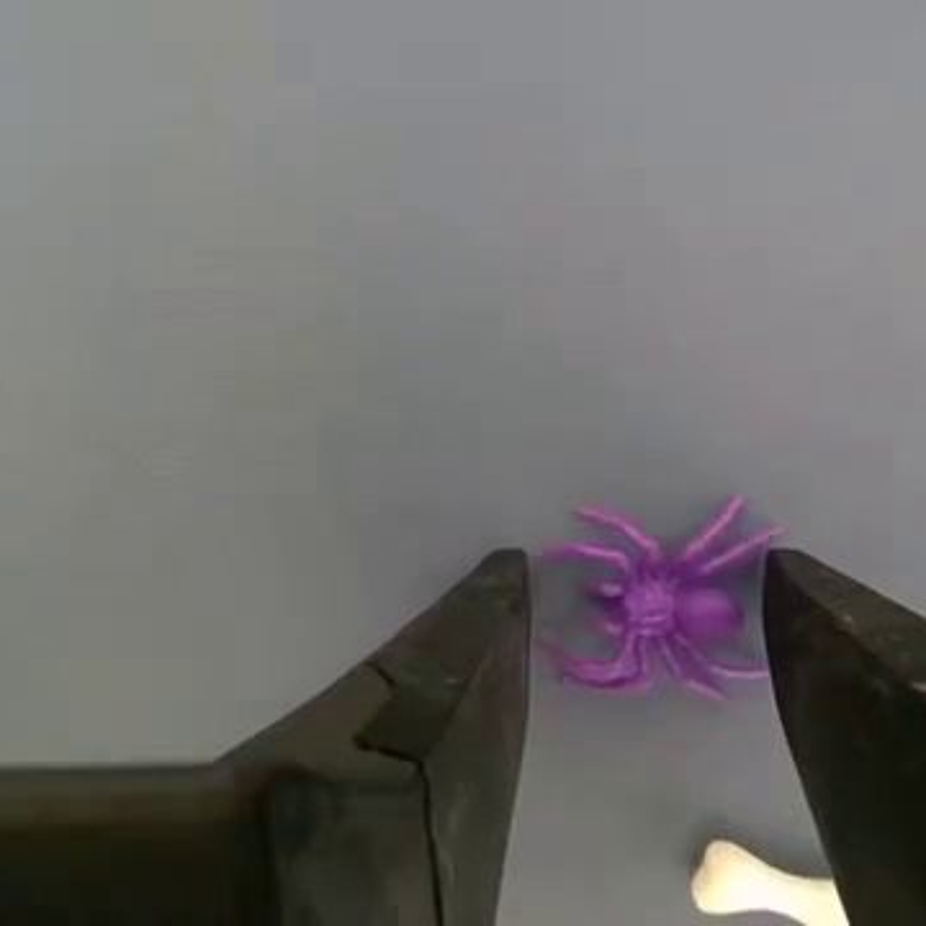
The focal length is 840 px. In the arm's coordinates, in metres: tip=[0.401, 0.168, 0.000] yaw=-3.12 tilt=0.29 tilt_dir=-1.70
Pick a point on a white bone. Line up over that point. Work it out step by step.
White bone: at (772, 883)
Going straight down, the gripper lands at: (642, 604)
Gap right in the picture ≈ 0.018 m
Gap up in the picture ≈ -0.039 m
Picture right, in the arm's axes = (cos(yaw), sin(yaw)) = (cos(-3.12), sin(-3.12)) = (-1.000, -0.022)
Picture up, in the arm's axes = (-sin(yaw), cos(yaw)) = (0.022, -1.000)
Move = gap right · picture right + gap up · picture up = 0.018 · (-1.000, -0.022) + (-0.039) · (0.022, -1.000) = (-0.019, 0.039) m
New position = tip + move = (0.401, 0.168) + (-0.019, 0.039) = (0.382, 0.207) m
Distance to move = √((-0.019)² + 0.039²) = 0.043 m
Already lined up (within 0.02 m)? 0.043 ≥ 0.02, so no
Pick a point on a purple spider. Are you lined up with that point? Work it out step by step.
Purple spider: at (657, 613)
Going straight down, the gripper lands at: (642, 604)
Gap right in the picture ≈ 0.002 m
Gap up in the picture ≈ -0.001 m
Picture right, in the arm's axes = (cos(yaw), sin(yaw)) = (cos(-3.12), sin(-3.12)) = (-1.000, -0.022)
Picture up, in the arm's axes = (-sin(yaw), cos(yaw)) = (0.022, -1.000)
Move = gap right · picture right + gap up · picture up = 0.002 · (-1.000, -0.022) + (-0.001) · (0.022, -1.000) = (-0.002, 0.001) m
New position = tip + move = (0.401, 0.168) + (-0.002, 0.001) = (0.399, 0.169) m
Distance to move = √((-0.002)² + 0.001²) = 0.002 m
Lined up (within 0.02 m)? 0.002 < 0.02, so yes
